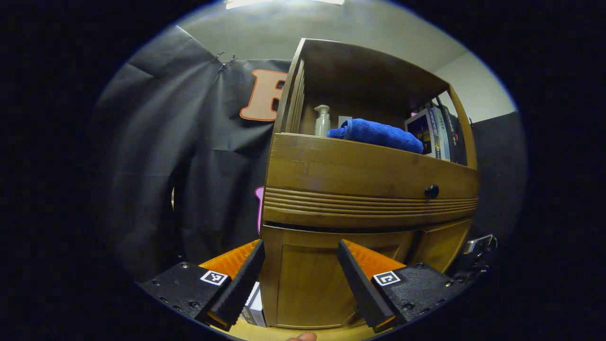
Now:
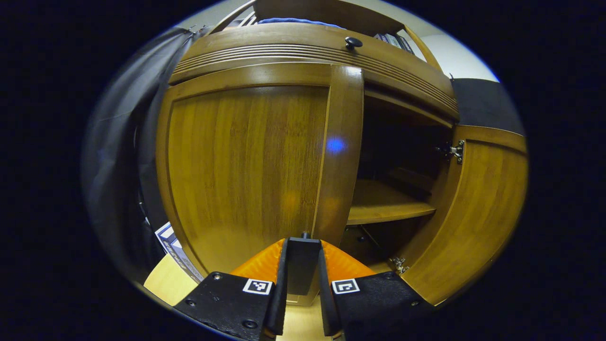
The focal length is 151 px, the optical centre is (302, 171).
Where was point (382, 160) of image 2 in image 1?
hidden
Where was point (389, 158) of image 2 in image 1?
hidden
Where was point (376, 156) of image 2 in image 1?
hidden
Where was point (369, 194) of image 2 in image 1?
hidden
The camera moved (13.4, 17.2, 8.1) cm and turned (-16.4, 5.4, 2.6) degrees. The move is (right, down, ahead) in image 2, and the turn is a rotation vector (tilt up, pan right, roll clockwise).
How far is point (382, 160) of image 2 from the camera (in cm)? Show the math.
Match in image 1: hidden, so can't triangulate
Estimated depth ≈ 50.4 cm
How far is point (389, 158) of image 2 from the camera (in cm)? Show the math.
Match in image 1: hidden, so can't triangulate
Estimated depth ≈ 47.8 cm
